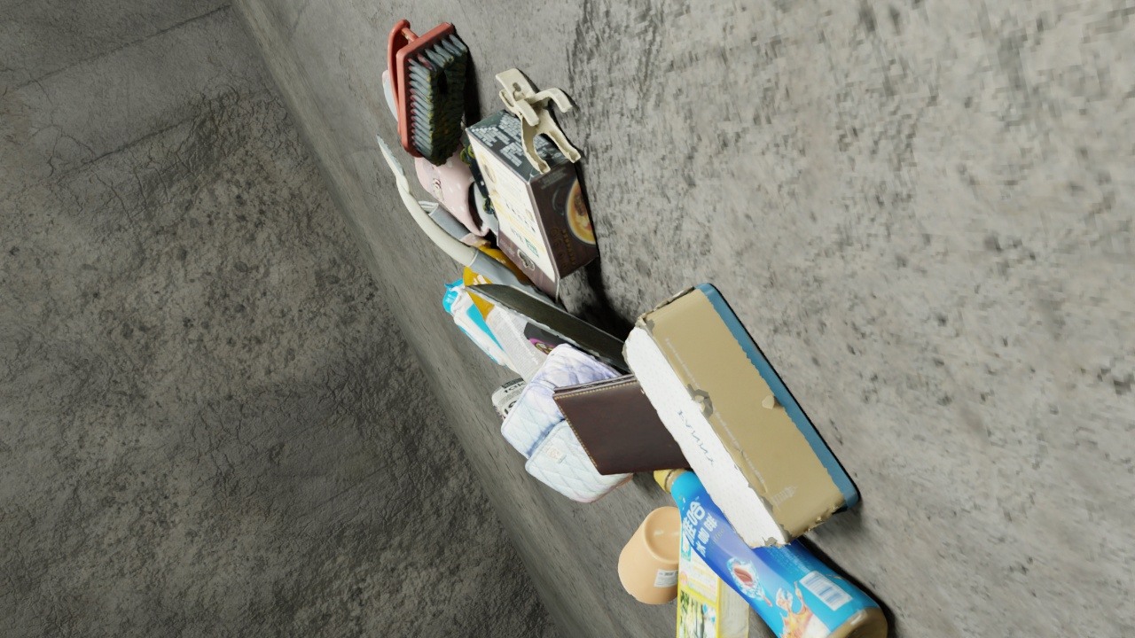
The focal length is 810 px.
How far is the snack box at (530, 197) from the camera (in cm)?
68.6
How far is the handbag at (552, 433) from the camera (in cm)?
79.6
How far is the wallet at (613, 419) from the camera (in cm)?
65.5
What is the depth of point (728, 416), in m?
0.503
